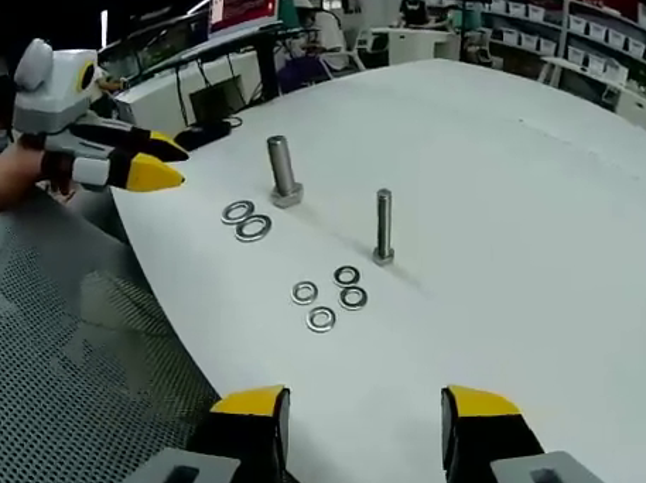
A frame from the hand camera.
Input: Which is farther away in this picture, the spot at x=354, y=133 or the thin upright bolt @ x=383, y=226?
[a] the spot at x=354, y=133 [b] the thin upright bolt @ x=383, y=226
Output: a
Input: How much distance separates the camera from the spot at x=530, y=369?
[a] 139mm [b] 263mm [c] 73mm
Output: a
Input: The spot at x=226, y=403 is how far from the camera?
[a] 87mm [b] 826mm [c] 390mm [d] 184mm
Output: a
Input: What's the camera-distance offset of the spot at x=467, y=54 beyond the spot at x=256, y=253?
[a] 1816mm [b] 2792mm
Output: b
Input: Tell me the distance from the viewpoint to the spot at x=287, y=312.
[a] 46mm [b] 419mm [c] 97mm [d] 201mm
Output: d
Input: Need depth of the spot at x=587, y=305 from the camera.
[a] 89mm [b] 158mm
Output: b
